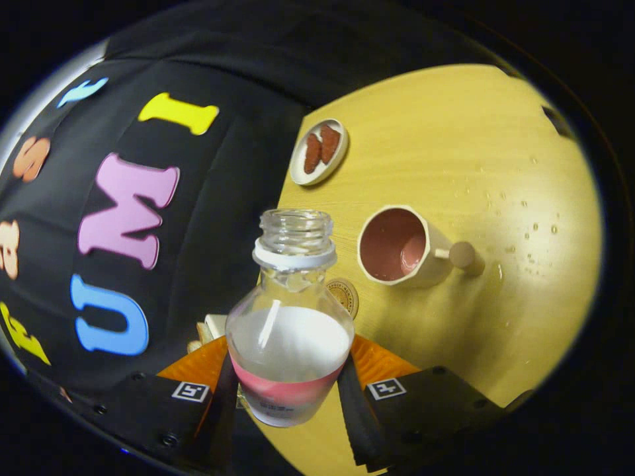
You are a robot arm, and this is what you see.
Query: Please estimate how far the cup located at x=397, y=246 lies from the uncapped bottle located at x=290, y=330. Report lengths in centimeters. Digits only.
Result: 21
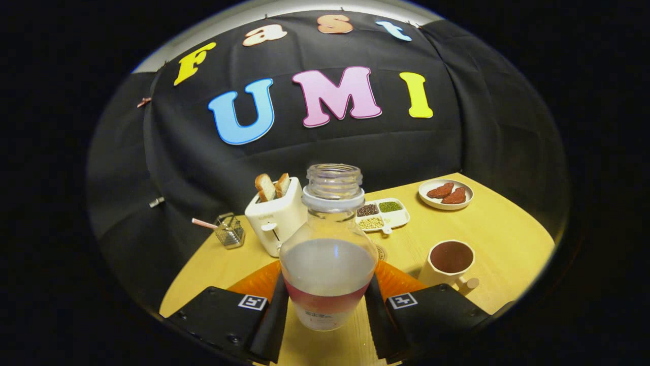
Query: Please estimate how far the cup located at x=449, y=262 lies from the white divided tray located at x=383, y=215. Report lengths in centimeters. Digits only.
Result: 26
